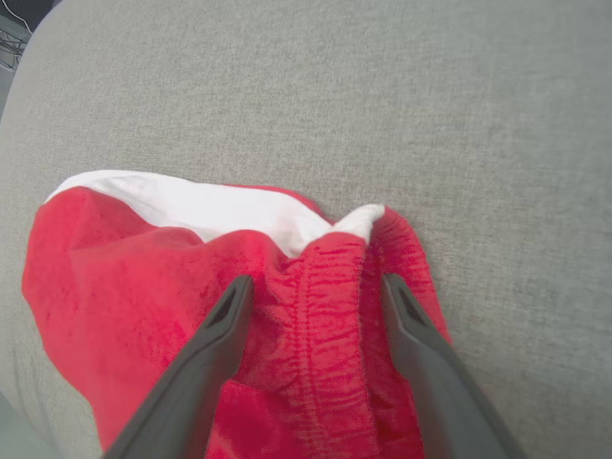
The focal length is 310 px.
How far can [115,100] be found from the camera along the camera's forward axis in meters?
0.236

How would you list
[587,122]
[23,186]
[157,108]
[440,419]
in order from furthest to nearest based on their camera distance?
[23,186]
[157,108]
[587,122]
[440,419]

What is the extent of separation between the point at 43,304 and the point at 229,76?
148 millimetres

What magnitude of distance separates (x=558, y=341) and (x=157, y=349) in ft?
0.426

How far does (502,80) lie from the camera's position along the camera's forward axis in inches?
4.25

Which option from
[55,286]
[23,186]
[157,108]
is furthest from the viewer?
[23,186]

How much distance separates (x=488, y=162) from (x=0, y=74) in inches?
83.85

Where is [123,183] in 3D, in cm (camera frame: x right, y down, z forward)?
(-9.4, -2.3, 16.4)

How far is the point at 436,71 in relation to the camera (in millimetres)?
120

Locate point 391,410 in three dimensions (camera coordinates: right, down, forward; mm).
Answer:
(26, 56, 91)

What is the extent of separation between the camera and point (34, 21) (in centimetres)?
108.7

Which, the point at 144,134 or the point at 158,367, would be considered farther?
the point at 144,134

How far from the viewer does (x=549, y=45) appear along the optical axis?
0.103 metres

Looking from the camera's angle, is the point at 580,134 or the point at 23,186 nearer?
the point at 580,134

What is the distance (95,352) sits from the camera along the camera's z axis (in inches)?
4.68

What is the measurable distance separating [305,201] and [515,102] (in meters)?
0.081

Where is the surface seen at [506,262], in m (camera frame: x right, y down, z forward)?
(0.063, 0.011, 0.096)

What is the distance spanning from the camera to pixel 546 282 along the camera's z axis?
90mm

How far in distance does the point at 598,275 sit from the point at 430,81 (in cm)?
8.5

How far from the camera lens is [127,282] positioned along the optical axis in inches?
4.44

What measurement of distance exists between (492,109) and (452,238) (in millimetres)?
46

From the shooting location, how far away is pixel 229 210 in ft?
0.467

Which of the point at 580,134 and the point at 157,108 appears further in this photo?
the point at 157,108
